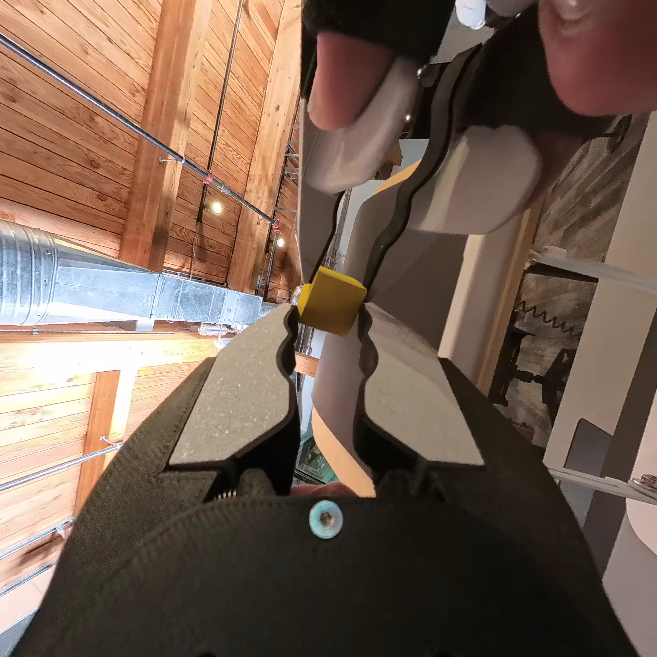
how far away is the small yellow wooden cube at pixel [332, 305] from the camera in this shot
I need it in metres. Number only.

0.124

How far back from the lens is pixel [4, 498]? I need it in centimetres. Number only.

204.7

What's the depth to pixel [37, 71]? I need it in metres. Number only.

1.655

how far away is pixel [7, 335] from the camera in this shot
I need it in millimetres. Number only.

1514

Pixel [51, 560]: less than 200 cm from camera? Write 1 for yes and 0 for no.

0

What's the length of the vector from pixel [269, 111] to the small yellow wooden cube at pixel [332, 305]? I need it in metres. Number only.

4.106

